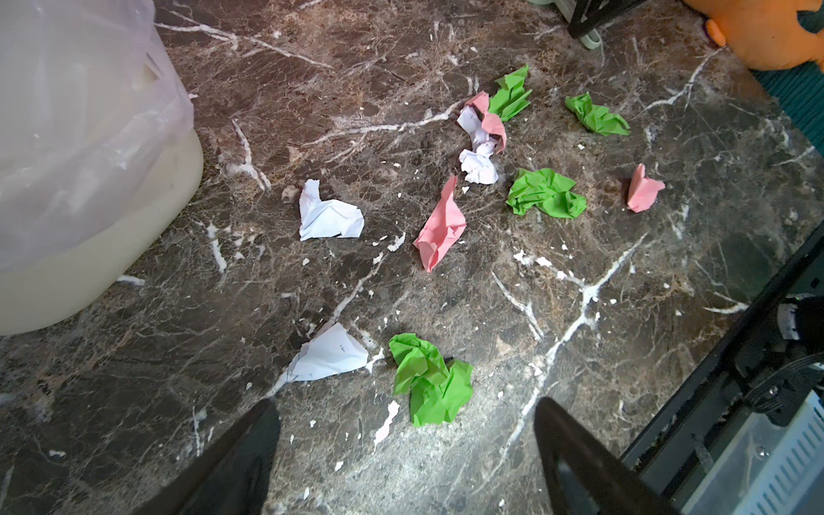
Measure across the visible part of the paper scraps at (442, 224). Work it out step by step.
Actual span: about 3.3 cm
Edge pixels: (429, 217), (462, 234)
Span in the image = sqrt((462 - 429)^2 + (234 - 217)^2) = 37 px
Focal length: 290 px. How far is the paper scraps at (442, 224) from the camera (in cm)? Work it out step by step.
Distance = focal length * actual span / span in the image = 290 * 3.3 / 37 = 25.9 cm
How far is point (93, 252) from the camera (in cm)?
16.8
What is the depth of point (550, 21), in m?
0.358
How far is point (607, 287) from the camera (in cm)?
28.3
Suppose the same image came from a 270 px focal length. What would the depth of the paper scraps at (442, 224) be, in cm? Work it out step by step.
Distance = focal length * actual span / span in the image = 270 * 3.3 / 37 = 24.1 cm
